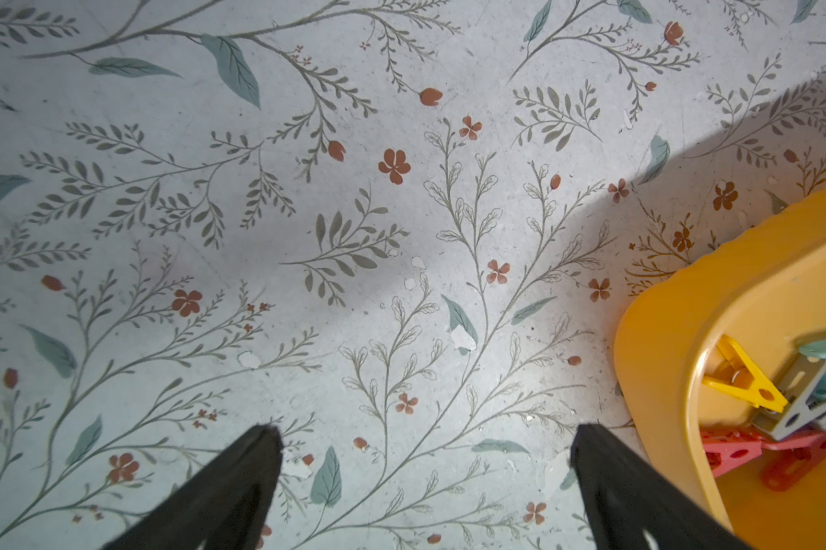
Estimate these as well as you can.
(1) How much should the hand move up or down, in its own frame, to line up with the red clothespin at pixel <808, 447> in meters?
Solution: down 0.089
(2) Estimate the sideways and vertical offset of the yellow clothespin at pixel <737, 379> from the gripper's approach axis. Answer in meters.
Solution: right 0.168, then down 0.051
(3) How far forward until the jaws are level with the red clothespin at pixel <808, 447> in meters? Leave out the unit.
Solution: 0.060
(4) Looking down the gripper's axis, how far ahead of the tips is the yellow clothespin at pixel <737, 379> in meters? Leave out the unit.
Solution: 0.072
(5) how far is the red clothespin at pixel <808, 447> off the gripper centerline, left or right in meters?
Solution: right 0.215
